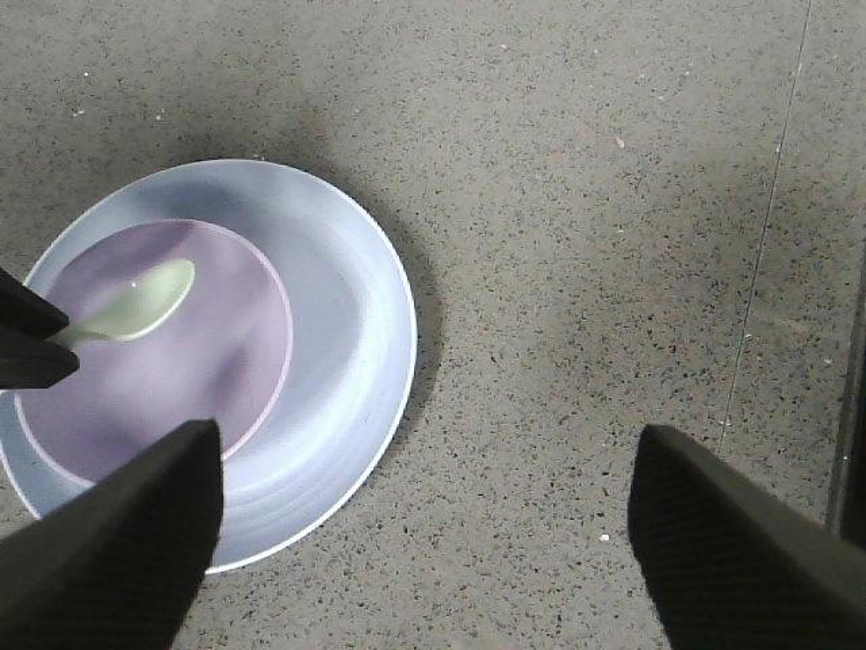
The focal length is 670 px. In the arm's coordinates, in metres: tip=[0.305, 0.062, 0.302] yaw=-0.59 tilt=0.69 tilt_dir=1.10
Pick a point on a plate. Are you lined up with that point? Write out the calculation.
Plate: pixel (356, 325)
Spot straight below the gripper: (467, 506)
Gap right in the picture ~ -0.063 m
Gap up in the picture ~ 0.095 m
Picture right, in the arm's axes = (cos(yaw), sin(yaw)) = (cos(-0.59), sin(-0.59)) = (0.831, -0.556)
Picture up, in the arm's axes = (-sin(yaw), cos(yaw)) = (0.556, 0.831)
Move = gap right * picture right + gap up * picture up = -0.063 * (0.831, -0.556) + 0.095 * (0.556, 0.831) = (0.000, 0.114) m
Target = tip + move = (0.305, 0.062) + (0.000, 0.114) = (0.305, 0.176) m
Distance to move = sqrt(0.000**2 + 0.114**2) = 0.114 m
Lined up (within 0.02 m)? 0.114 >= 0.02, so no
